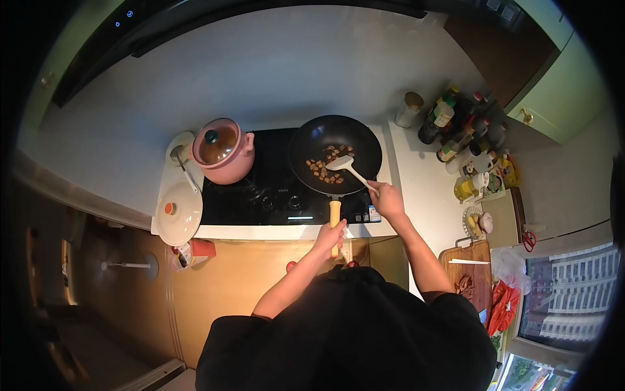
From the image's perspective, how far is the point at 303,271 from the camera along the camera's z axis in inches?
19.22

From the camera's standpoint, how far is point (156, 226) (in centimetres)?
75.1

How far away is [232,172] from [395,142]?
658 mm

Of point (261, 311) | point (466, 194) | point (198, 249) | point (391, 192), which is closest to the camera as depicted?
point (261, 311)

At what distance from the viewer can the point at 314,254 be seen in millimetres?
508

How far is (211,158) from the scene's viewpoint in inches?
23.75

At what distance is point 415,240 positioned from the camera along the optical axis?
0.428 m

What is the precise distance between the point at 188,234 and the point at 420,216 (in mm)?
982

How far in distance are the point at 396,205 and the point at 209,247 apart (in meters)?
1.443

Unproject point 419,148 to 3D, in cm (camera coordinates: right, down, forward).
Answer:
(44.5, -24.0, 76.6)

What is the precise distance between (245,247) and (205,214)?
0.811 metres

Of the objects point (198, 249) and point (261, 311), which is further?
point (198, 249)

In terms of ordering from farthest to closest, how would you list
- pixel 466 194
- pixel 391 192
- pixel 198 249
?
1. pixel 198 249
2. pixel 466 194
3. pixel 391 192

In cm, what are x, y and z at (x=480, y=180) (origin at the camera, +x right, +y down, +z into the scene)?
(59.3, -8.6, 54.6)

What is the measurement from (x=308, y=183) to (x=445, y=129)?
2.123ft

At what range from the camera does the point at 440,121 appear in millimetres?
607

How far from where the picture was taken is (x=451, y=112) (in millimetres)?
564

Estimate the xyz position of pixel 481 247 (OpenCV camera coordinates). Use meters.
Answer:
(0.693, 0.185, 0.619)

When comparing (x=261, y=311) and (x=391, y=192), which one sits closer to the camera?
(x=261, y=311)

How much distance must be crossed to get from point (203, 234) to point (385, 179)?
2.674 ft

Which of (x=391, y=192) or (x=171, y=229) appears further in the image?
(x=171, y=229)

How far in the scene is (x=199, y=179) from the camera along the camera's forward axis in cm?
80.4

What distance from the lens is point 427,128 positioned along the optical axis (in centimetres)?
68.4
